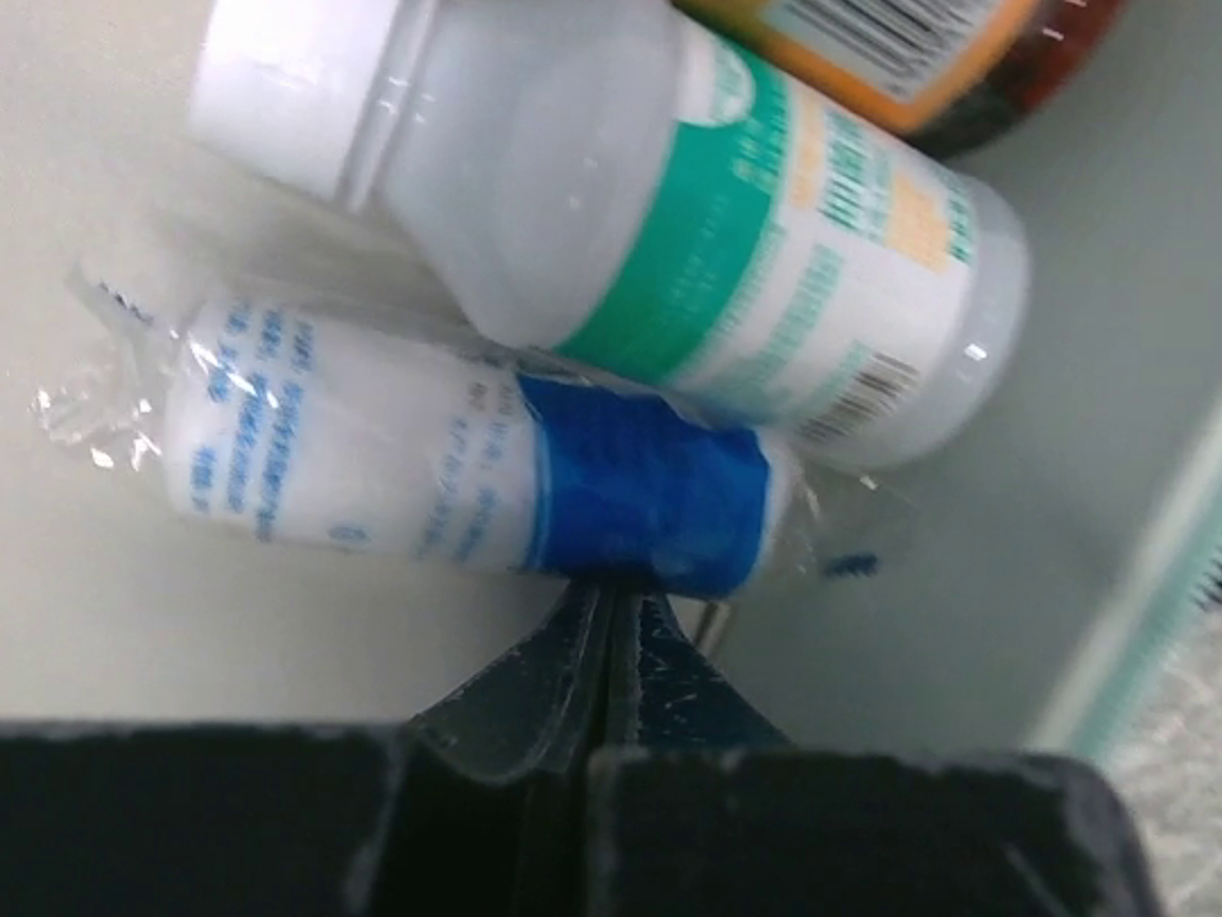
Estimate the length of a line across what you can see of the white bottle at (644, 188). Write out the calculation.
Physical size ≈ 9.9 cm
Endpoints: (208, 30), (1018, 324)
Size in the image = √((1018 - 208)² + (324 - 30)²) = 862 px
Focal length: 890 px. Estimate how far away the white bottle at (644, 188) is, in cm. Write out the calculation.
Distance = focal length · physical size / size in the image = 890 · 9.9 / 862 = 10.2 cm
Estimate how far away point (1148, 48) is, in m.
0.109
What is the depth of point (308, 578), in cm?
14.1
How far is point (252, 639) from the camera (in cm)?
14.1
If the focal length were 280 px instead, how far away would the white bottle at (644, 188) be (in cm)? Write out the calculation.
Distance = focal length · physical size / size in the image = 280 · 9.9 / 862 = 3.2 cm
